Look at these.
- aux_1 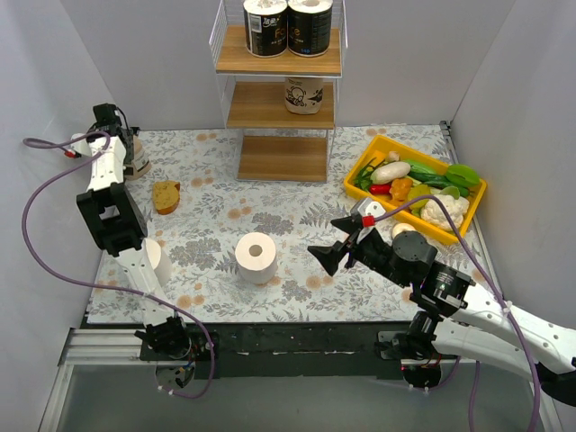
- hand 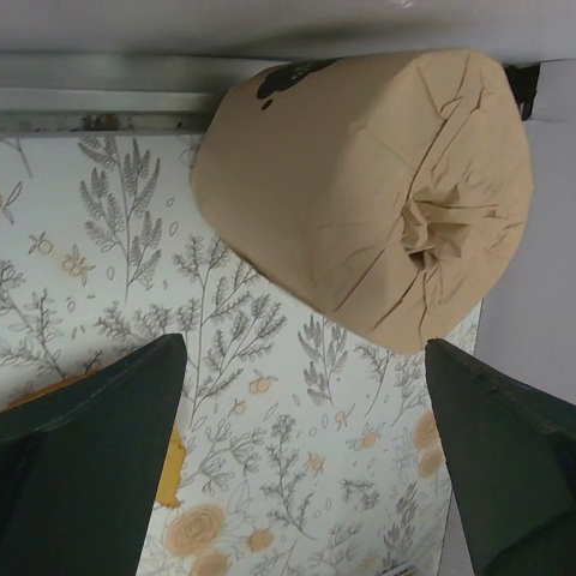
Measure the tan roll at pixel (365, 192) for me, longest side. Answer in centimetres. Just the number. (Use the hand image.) 15.1
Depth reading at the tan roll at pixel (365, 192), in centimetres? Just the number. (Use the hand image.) 15.0
